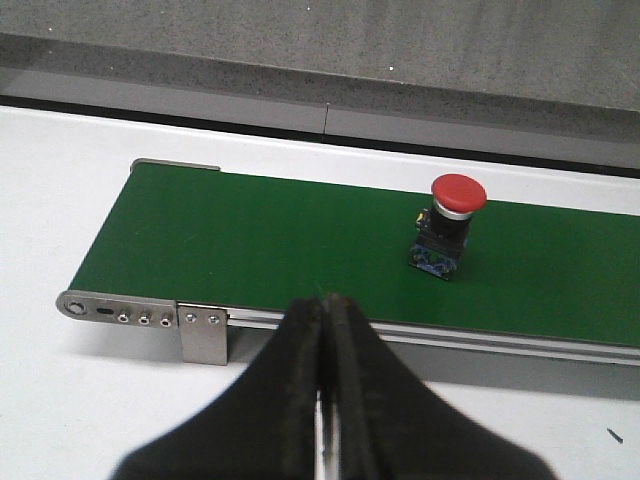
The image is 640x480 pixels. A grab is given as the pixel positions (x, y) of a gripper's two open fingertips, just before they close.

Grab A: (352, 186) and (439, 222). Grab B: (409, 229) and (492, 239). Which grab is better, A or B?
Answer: B

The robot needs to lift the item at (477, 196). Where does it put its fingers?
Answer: [[409, 206], [488, 234]]

